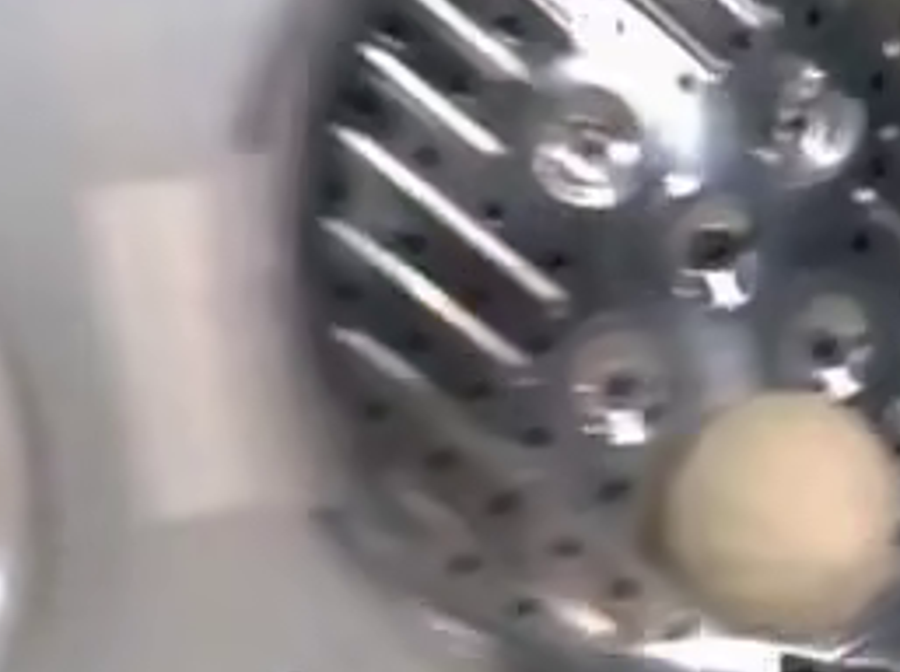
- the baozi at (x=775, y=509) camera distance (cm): 34
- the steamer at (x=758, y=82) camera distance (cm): 37
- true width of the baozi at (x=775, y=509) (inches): 3
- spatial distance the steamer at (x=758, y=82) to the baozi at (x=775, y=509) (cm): 14
